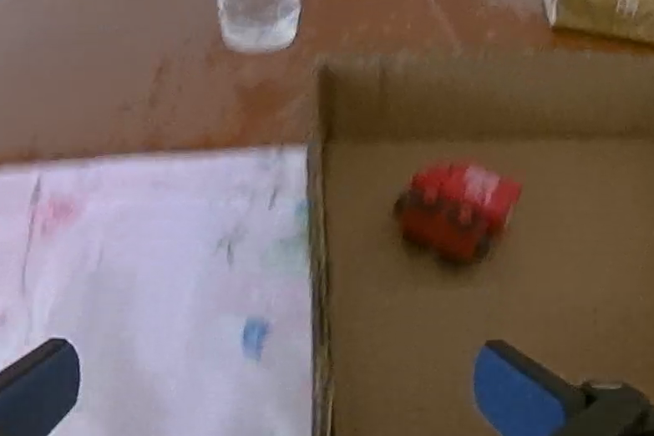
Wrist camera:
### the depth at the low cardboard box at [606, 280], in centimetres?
The low cardboard box at [606, 280] sits about 28.5 cm away.

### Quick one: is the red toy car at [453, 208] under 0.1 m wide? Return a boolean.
true

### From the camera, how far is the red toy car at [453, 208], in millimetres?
Depth: 287 mm.

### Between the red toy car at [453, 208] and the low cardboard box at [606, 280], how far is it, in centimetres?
Just about 9.3 cm.

